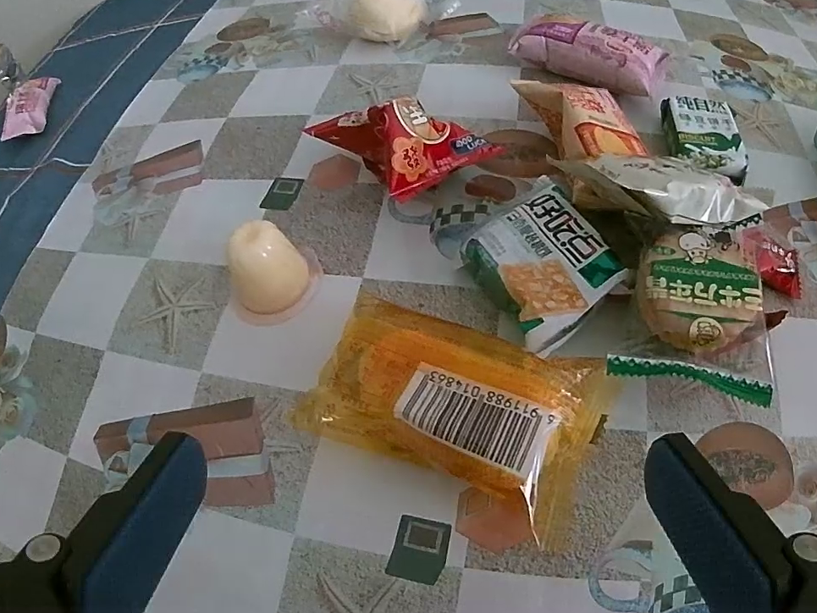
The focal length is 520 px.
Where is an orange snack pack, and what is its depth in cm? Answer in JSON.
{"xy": [422, 388], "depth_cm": 17.2}
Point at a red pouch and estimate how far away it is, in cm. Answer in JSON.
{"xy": [407, 147], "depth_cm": 23.6}
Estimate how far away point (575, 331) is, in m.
0.22
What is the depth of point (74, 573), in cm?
5.7
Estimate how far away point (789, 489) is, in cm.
16.7
